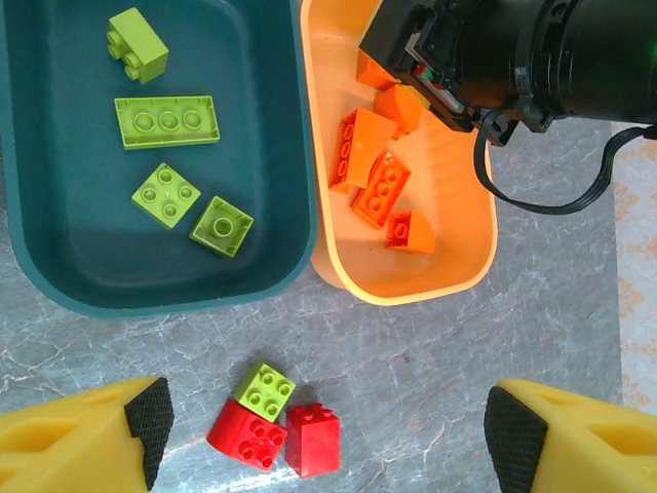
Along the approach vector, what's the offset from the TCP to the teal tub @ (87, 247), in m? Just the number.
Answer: 0.162
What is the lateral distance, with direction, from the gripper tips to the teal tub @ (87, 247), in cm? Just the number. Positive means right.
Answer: -15.6
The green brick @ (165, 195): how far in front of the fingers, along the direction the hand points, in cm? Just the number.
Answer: 18.2
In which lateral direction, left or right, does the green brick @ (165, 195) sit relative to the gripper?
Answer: left
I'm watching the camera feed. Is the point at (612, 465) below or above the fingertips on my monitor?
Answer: below
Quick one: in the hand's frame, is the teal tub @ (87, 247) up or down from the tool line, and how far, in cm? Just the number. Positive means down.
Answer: 4.1
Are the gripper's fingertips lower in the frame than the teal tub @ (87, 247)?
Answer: yes
